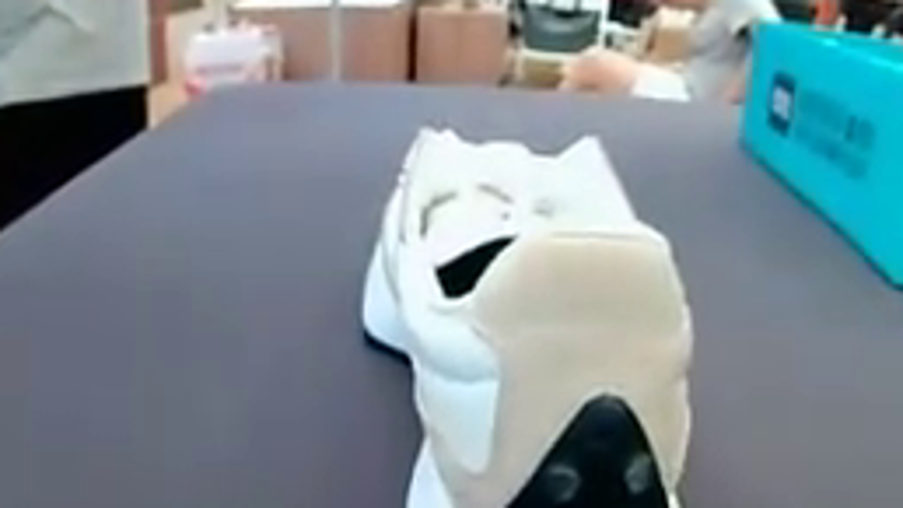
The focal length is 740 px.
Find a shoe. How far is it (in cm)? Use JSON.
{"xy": [530, 303], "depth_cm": 17.1}
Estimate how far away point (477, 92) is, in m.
0.921
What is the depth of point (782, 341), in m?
0.381
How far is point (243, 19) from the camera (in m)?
2.519
